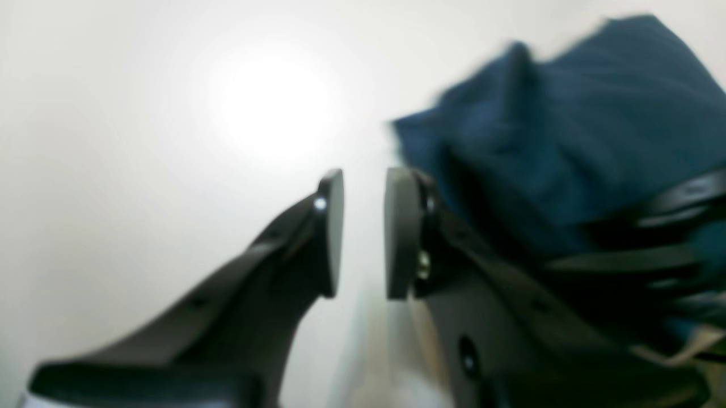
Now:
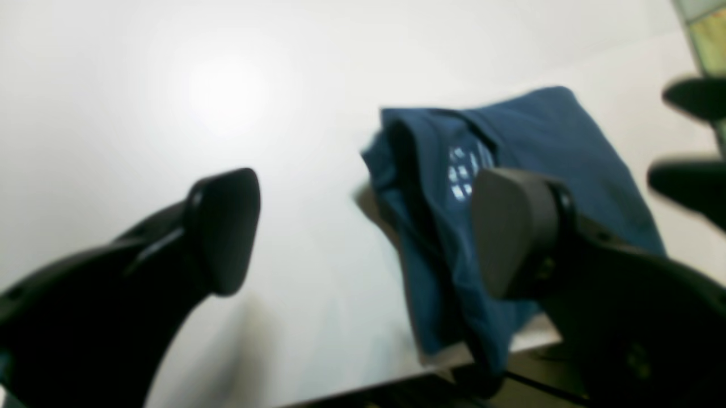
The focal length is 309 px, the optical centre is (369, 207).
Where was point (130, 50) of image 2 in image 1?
[146, 143]
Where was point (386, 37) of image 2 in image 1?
[394, 33]
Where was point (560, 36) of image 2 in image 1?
out of view
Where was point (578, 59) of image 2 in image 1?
out of view
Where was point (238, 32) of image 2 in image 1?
[234, 89]
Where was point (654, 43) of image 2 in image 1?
out of view
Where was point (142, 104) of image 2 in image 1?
[166, 193]
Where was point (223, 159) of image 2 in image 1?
[245, 227]
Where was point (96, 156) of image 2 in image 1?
[140, 251]
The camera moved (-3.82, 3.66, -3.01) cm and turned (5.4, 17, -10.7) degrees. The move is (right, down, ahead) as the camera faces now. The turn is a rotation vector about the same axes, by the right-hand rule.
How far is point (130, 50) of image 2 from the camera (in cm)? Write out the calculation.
In image 1: (146, 143)
Lens distortion: small
Corrected for the turn = (146, 143) rotated by (-5.4, -17, 10.7) degrees = (-7, 95)
Parallax in x = -7 - 130 = -137 px
Pixels from centre = -7 - 369 = -376 px
Depth = (focal length · move right - pixels from centre · move ahead) / parallax = (309 · (-3.82) - (-376) · (-3.01)) / (-137) = (-1180.38 - 1131.76) / (-137) = -2312.14 / (-137) = 16.9 cm
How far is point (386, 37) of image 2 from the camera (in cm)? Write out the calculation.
In image 1: (394, 33)
Lens distortion: small
Corrected for the turn = (394, 33) rotated by (-5.4, -17, 10.7) degrees = (331, 68)
Parallax in x = 331 - 386 = -55 px
Pixels from centre = 331 - 369 = -38 px
Depth = (focal length · move right - pixels from centre · move ahead) / parallax = (309 · (-3.82) - (-38) · (-3.01)) / (-55) = (-1180.38 - 114.38) / (-55) = -1294.76 / (-55) = 23.5 cm
